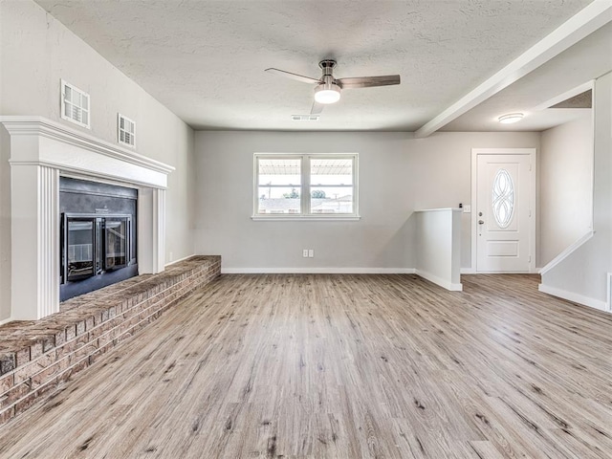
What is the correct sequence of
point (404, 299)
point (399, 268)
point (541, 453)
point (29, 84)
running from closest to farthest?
point (541, 453) < point (29, 84) < point (404, 299) < point (399, 268)

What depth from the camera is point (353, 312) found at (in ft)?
10.9

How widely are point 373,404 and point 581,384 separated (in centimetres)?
127

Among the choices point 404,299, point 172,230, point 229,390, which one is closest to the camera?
point 229,390

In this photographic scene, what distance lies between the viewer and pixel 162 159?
4.28 m

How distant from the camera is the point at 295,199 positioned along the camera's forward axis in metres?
5.74

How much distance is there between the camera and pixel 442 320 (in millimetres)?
3041

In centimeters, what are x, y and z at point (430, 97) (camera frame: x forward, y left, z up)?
(399, -156, 166)

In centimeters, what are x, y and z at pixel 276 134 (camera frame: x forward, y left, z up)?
(562, 51, 168)

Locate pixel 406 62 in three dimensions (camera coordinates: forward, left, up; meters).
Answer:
(3.09, -0.98, 1.62)

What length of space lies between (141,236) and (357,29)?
3067 mm

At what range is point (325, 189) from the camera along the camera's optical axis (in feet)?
18.8

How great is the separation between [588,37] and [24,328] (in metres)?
4.65

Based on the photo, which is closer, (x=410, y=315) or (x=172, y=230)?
(x=410, y=315)

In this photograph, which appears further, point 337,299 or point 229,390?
point 337,299

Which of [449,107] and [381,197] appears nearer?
[449,107]

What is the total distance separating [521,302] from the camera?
3711 millimetres

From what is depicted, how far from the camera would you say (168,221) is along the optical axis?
451 cm

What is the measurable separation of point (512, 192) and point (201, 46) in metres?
5.49

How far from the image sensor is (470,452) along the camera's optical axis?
1.32 meters

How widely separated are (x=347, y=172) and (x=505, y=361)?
412cm

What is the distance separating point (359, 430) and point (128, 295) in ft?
7.06

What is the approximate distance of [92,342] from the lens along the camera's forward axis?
6.96 ft
